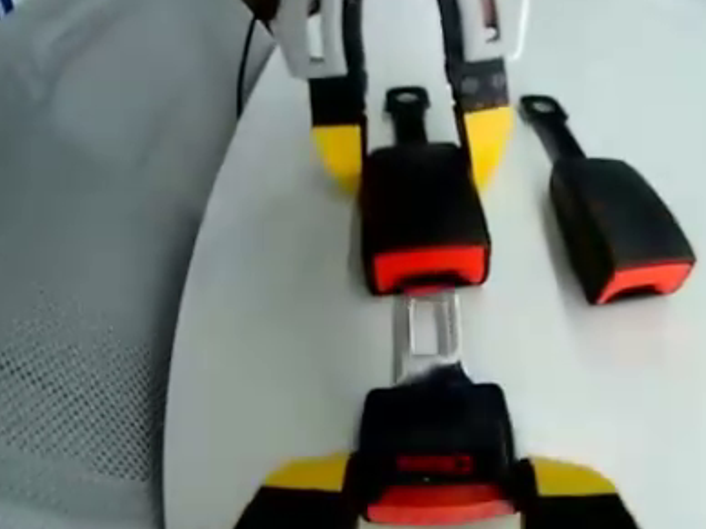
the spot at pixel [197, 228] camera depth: 24.0 centimetres
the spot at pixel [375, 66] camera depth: 27.5 centimetres
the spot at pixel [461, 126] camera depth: 15.3 centimetres
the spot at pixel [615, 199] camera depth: 13.5 centimetres
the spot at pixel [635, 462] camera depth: 10.0 centimetres
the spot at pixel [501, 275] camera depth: 15.5 centimetres
